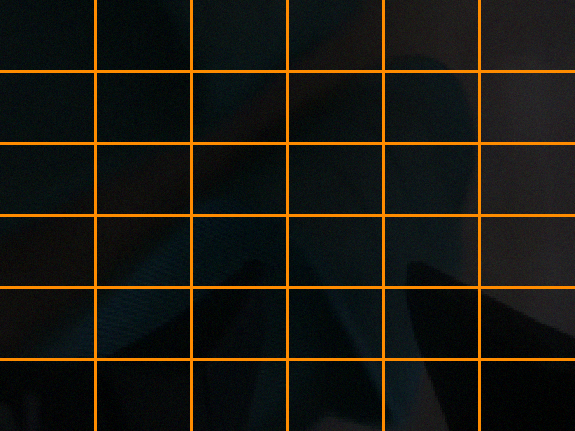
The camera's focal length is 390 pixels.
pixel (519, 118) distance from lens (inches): 10.9
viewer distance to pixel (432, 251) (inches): 7.2
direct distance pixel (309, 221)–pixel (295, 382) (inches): 2.8
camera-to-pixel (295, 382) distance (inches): 6.2
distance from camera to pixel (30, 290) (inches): 5.2
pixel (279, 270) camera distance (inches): 5.9
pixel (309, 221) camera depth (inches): 5.2
